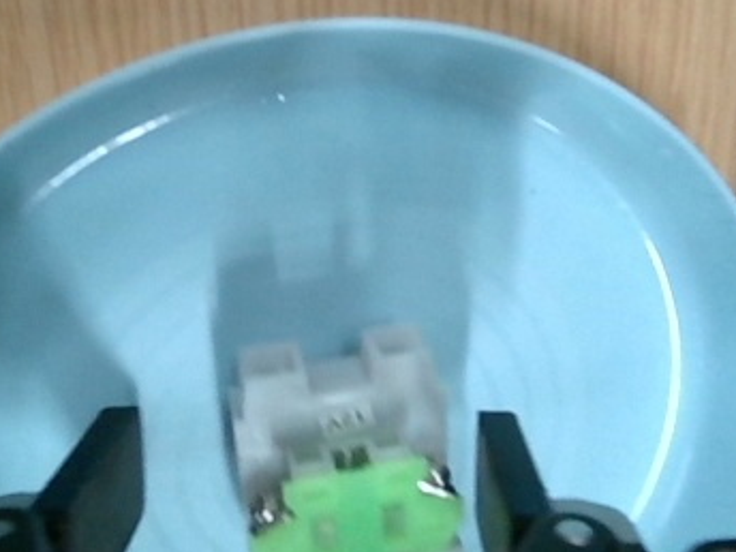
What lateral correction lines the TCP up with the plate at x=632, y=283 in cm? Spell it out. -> Seven centimetres right
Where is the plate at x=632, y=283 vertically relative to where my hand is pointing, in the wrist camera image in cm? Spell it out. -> Four centimetres up
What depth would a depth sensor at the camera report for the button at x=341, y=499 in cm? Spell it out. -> Fourteen centimetres
